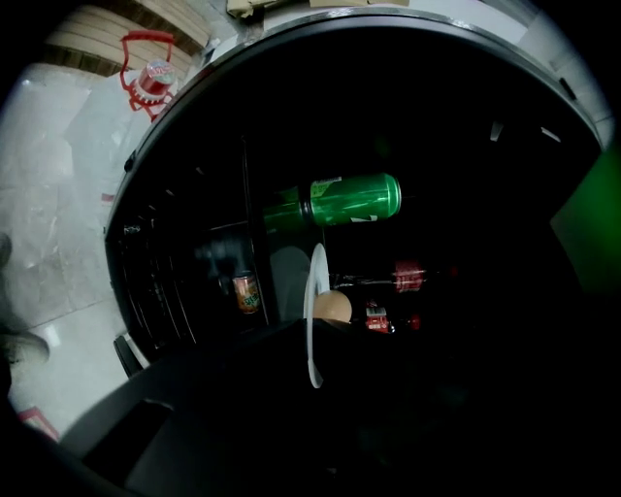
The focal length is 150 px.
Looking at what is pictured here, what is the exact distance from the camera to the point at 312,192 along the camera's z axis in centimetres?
17.3

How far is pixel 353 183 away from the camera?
0.161m

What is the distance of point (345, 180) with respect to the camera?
166 mm

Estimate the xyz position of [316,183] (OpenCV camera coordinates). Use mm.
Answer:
(10, -82, 176)

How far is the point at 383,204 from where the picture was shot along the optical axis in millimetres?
155

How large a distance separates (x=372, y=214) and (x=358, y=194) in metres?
0.028

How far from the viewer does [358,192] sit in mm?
159

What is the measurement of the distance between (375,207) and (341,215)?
42mm

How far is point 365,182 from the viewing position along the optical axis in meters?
0.158

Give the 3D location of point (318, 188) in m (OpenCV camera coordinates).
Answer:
(0.012, -0.074, 0.172)

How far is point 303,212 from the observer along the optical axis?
178 mm

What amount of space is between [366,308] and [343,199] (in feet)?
0.576

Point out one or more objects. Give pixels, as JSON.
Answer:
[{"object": "orange can", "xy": [246, 293]}, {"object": "white plate", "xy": [311, 299]}, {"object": "egg", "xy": [333, 307]}]

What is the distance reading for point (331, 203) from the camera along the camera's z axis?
16.9 cm
